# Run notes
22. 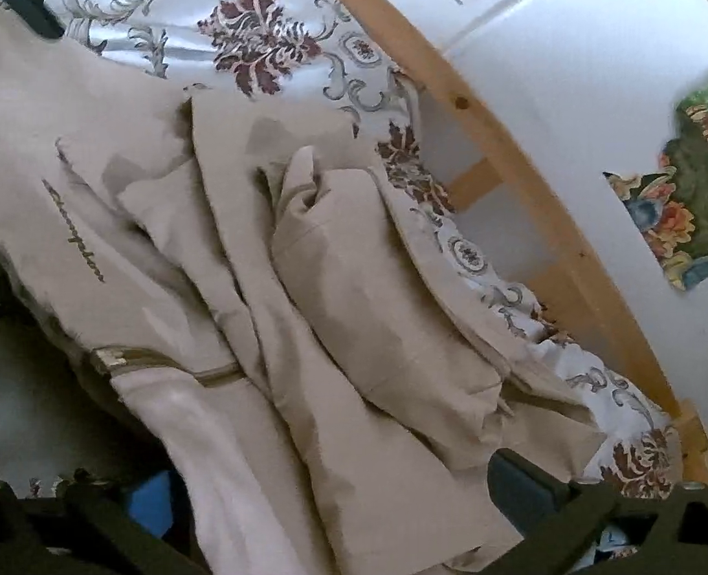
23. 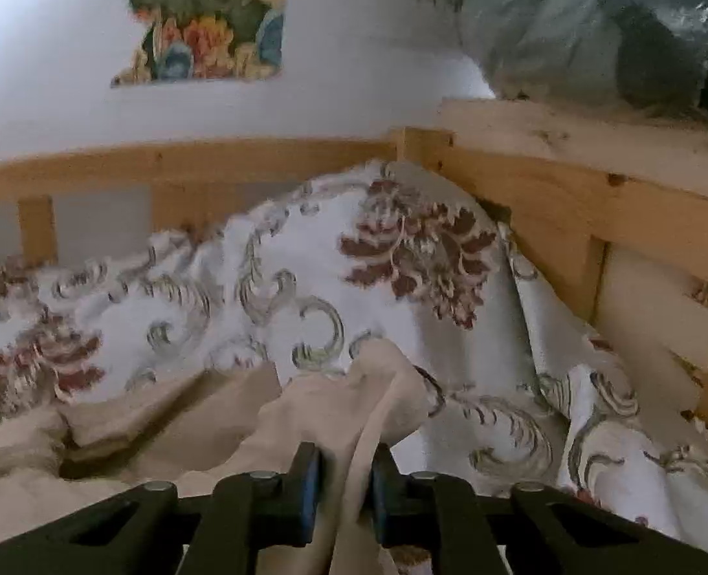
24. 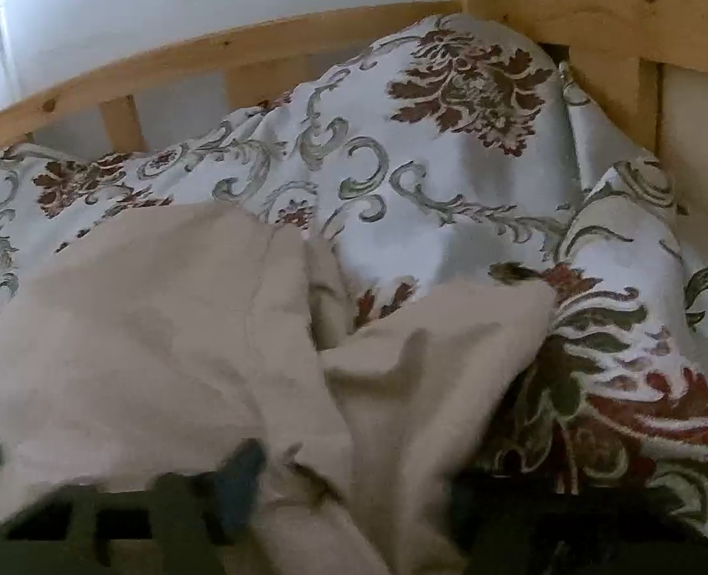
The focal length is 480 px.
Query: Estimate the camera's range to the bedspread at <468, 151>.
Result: Approximately 35.9 cm.
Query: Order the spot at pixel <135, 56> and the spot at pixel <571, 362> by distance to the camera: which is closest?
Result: The spot at pixel <571, 362>.
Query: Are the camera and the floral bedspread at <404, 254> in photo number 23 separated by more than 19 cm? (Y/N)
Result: Y.
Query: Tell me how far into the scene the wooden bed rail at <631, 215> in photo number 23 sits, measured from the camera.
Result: Approximately 33.4 cm.
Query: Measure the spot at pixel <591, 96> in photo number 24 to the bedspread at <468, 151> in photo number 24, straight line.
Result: Approximately 14.8 cm.
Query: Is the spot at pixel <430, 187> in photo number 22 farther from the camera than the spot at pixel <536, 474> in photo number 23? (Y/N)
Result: Y.
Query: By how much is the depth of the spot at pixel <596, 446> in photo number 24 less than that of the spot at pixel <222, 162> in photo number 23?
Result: 48.4 cm.
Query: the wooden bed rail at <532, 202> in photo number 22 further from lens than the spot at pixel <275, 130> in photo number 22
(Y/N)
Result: Y.
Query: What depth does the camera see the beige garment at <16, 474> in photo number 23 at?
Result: Approximately 19.1 cm.
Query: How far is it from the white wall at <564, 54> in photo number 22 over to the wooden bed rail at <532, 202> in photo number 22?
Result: Approximately 26.6 cm.
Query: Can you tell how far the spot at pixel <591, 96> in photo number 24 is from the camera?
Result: Approximately 38.1 cm.
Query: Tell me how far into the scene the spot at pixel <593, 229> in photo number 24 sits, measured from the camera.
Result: Approximately 18.3 cm.
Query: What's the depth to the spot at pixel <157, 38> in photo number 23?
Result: Approximately 57.4 cm.
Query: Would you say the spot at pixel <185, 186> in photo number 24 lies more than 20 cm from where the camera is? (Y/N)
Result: Y.
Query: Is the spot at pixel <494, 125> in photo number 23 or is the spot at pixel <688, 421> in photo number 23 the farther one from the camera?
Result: The spot at pixel <494, 125> in photo number 23.
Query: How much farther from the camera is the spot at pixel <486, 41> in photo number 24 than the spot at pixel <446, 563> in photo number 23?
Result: 37.5 cm.
